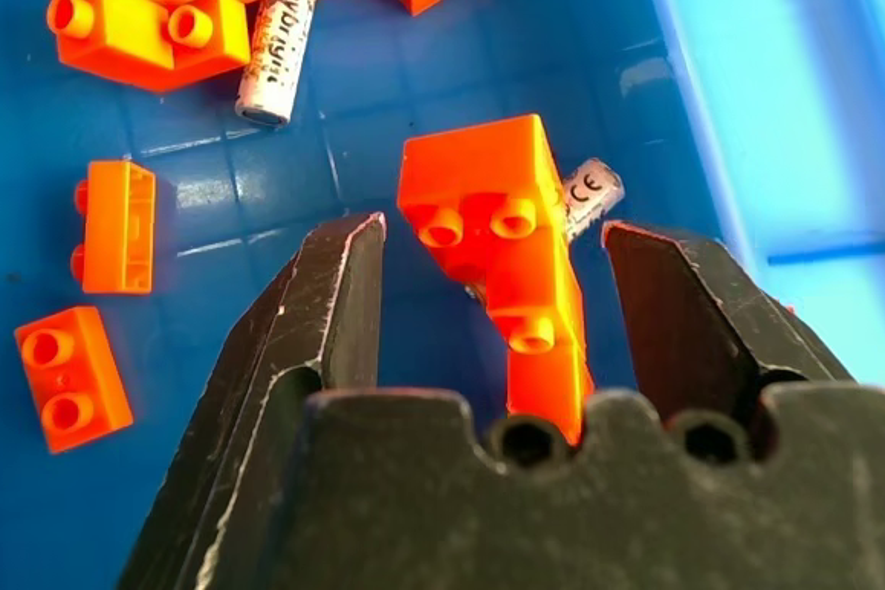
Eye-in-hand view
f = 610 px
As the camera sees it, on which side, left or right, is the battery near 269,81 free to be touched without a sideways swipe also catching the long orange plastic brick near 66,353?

right

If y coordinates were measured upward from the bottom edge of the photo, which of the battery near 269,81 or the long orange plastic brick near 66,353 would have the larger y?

the battery

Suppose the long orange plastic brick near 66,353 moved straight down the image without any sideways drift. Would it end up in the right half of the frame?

no

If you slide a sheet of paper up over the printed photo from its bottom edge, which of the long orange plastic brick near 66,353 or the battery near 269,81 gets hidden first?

the long orange plastic brick

